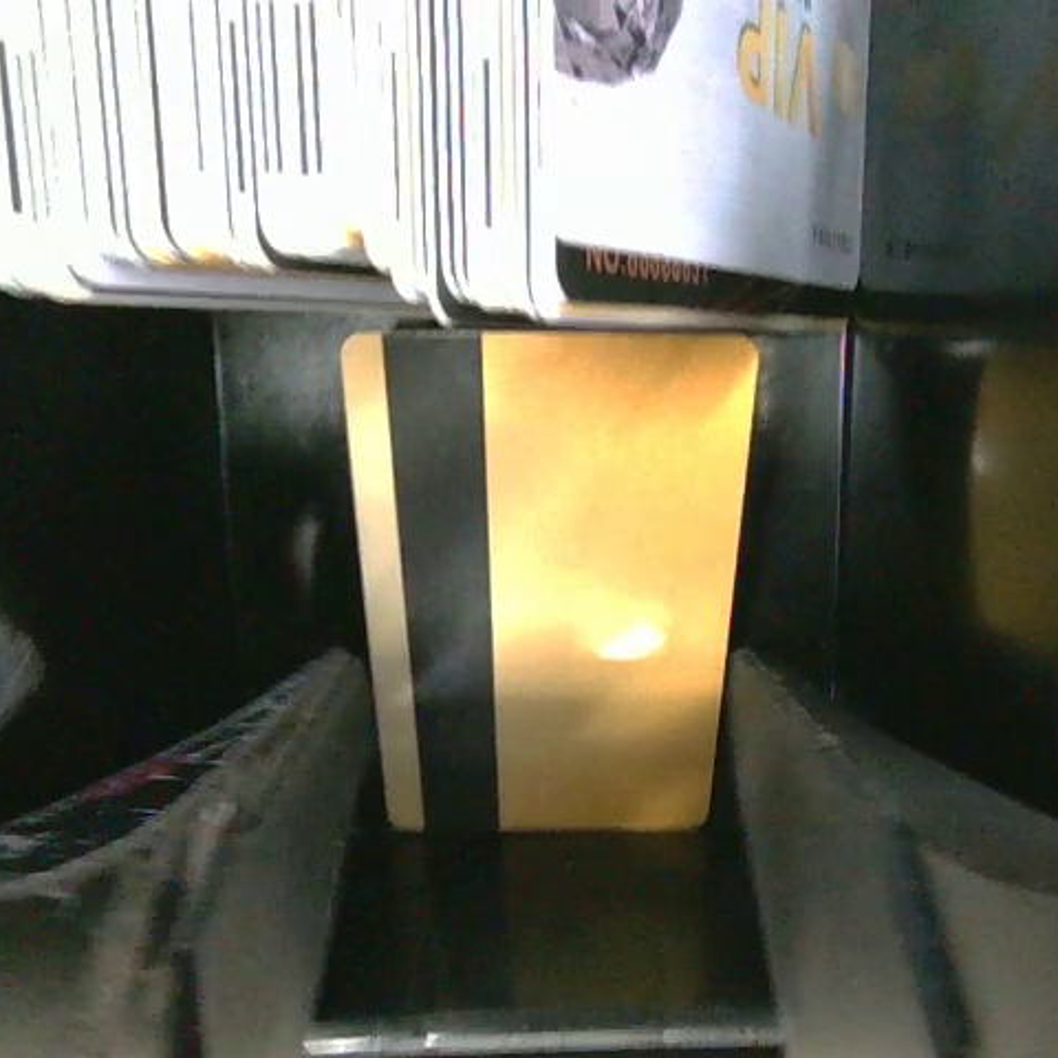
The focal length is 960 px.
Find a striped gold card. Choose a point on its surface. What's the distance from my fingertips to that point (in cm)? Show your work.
Where the fingertips would meet: pixel (550, 667), depth ≈ 14.9 cm
Striped gold card: pixel (545, 446), depth ≈ 12.8 cm
Ahead = object depth - fingertip depth = 12.8 - 14.9 = -2.1 cm
Right of the fingertips ≈ 0.0 cm
Down from the fingertips ≈ -3.2 cm
Total distance = √(ahead² + right² + down²) = √((-2.1)² + 0.0² + (-3.2)²) = 3.8 cm
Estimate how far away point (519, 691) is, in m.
0.14
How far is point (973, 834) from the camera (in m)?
0.08
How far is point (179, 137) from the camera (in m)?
0.07
